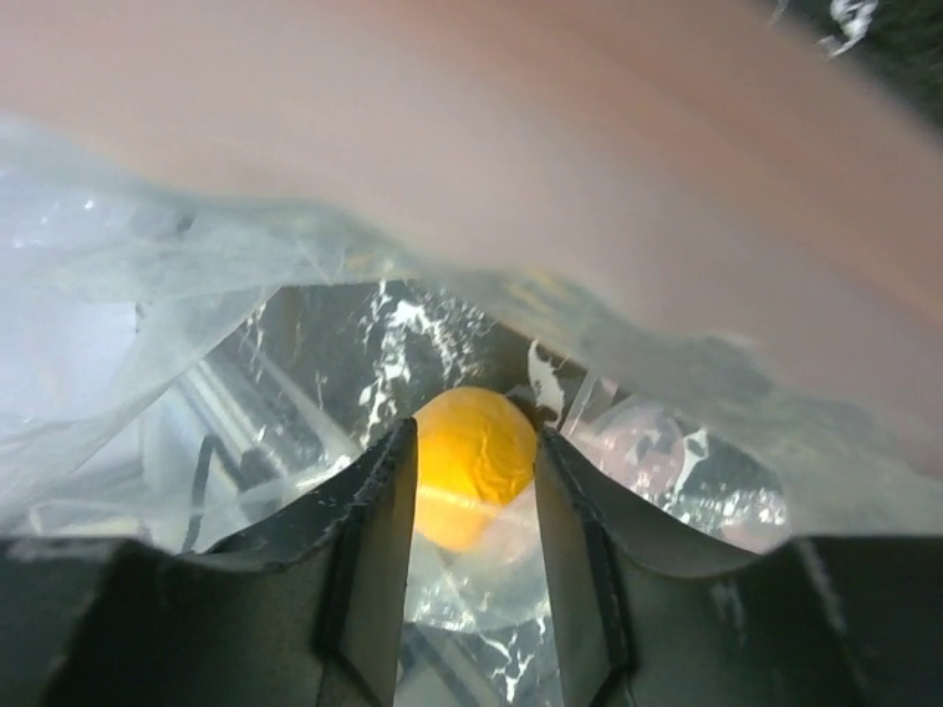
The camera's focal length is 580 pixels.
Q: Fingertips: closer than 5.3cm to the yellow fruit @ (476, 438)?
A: no
